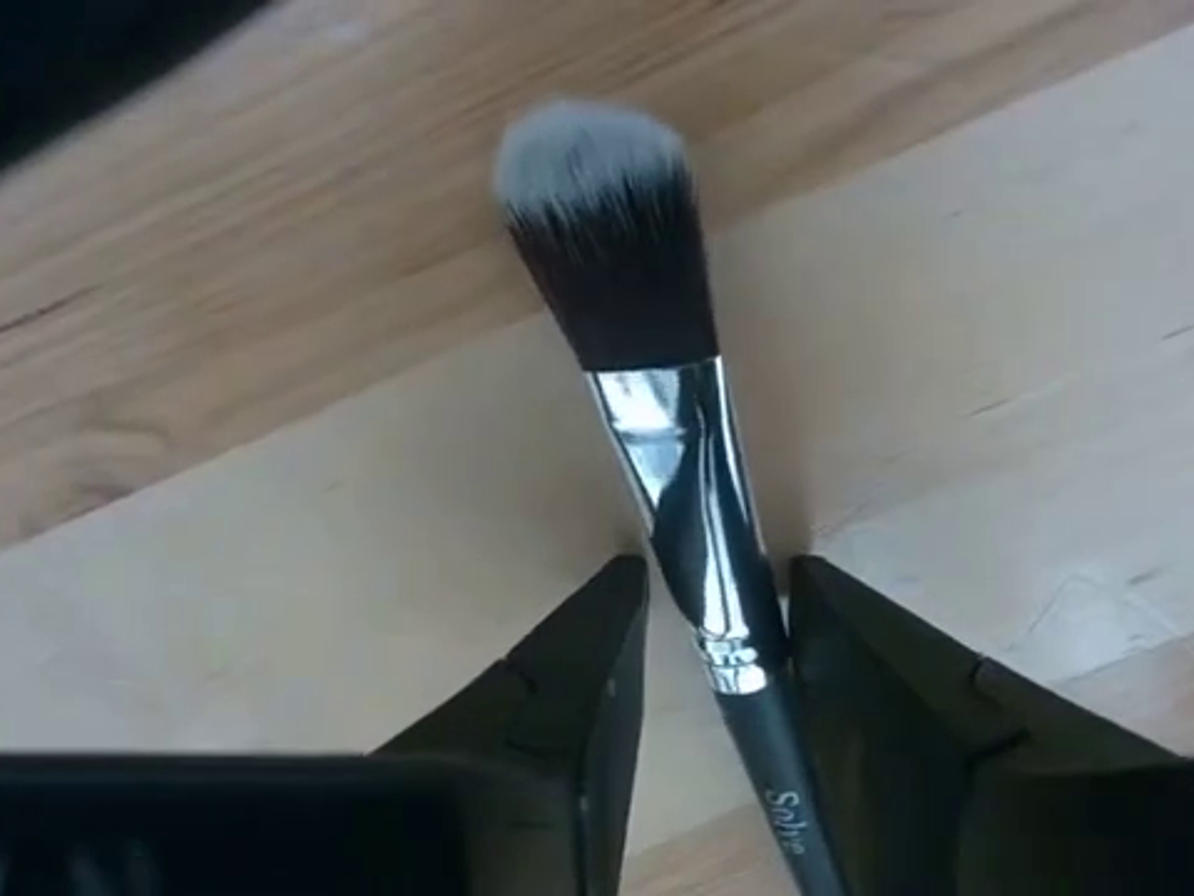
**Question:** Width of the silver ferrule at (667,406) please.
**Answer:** 1.1 centimeters

